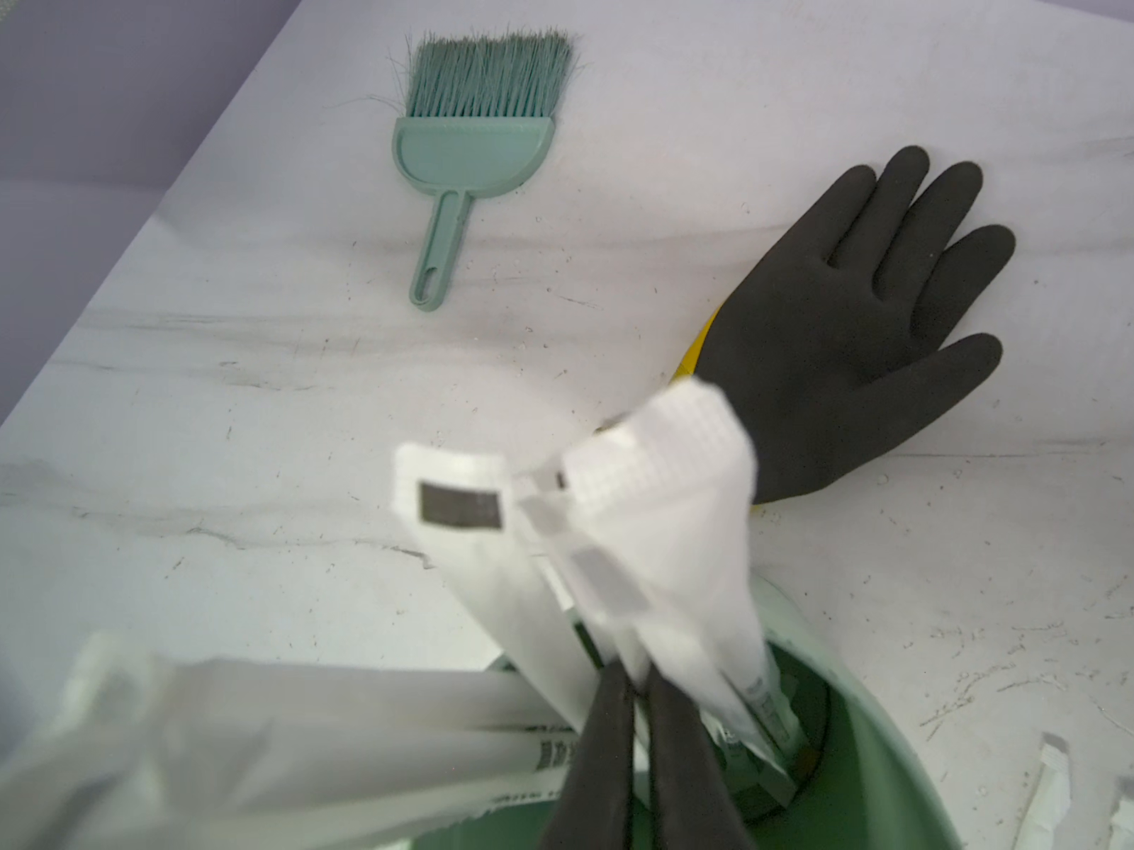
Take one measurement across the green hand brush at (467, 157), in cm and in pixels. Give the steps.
Actual size ≈ 19.3 cm
Opposite edges: (431, 310), (496, 38)
Size in pixels = √((496 - 431)² + (310 - 38)²) = 280 px
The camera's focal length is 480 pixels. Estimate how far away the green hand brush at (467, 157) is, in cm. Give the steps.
Depth = focal length × actual size / size in pixels = 480 × 19.3 / 280 = 33.1 cm
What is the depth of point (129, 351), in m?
0.36
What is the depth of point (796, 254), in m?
0.25
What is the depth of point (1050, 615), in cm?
20.8
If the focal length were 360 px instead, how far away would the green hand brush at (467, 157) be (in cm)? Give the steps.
Depth = focal length × actual size / size in pixels = 360 × 19.3 / 280 = 24.8 cm
